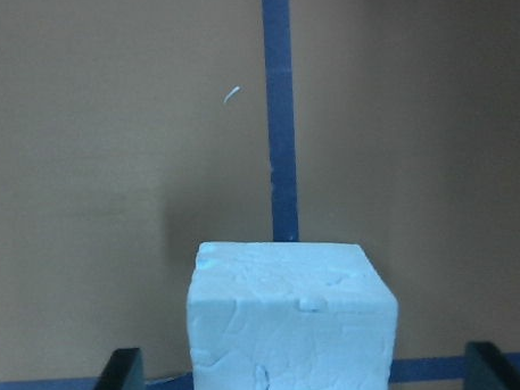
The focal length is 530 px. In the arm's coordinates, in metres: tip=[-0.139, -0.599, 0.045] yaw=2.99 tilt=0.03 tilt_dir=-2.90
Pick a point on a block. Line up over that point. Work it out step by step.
Block: pixel (290, 342)
Going straight down, the gripper lands at: (300, 357)
Gap right in the image: about -0.004 m
Gap up in the image: about 0.011 m
Image right, in the arm's axes = (cos(yaw), sin(yaw)) = (cos(2.99), sin(2.99)) = (-0.989, 0.151)
Image up, in the arm's axes = (-sin(yaw), cos(yaw)) = (-0.151, -0.989)
Move = gap right * image right + gap up * image up = -0.004 * (-0.989, 0.151) + 0.011 * (-0.151, -0.989) = (0.002, -0.011) m
Target = tip + move = (-0.139, -0.599) + (0.002, -0.011) = (-0.137, -0.610) m
Length of the move = sqrt(0.002^2 + (-0.011)^2) = 0.011 m
Lined up to begin with (within 0.02 m)? 0.011 < 0.02, so yes
